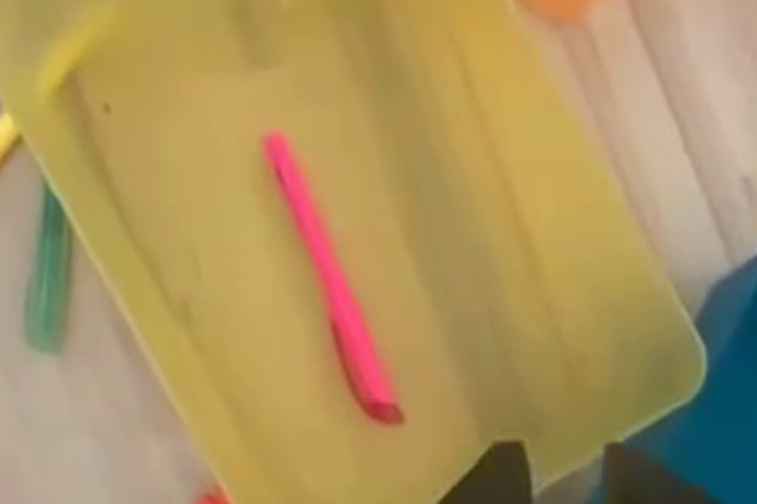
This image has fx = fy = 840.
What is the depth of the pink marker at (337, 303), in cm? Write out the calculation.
Physical size ≈ 13.7 cm
Opposite edges: (270, 134), (385, 422)
Apparent size = √((385 - 270)² + (422 - 134)²) = 310 px
Depth = focal length · physical size / apparent size = 840 · 13.7 / 310 = 37.1 cm
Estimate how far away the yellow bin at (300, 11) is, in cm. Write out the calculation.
Physical size ≈ 20.4 cm
Opposite edges: (130, 316), (551, 79)
Apparent size = √((551 - 130)² + (316 - 79)²) = 483 px
Depth = focal length · physical size / apparent size = 840 · 20.4 / 483 = 35.5 cm
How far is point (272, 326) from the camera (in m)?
0.368
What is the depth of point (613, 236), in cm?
35.3
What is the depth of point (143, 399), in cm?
35.5
